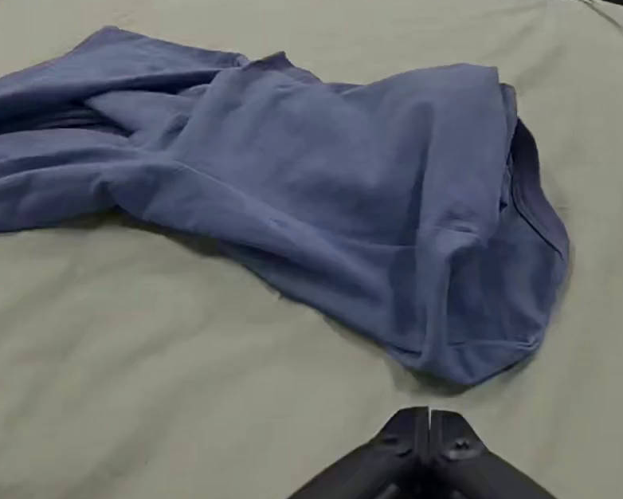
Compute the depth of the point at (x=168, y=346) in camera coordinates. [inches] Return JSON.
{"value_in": 7}
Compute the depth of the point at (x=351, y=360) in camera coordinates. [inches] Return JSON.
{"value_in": 7}
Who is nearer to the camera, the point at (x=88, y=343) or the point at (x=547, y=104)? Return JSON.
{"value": "point at (x=88, y=343)"}
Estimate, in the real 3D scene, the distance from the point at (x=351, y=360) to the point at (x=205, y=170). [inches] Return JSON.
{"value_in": 5}
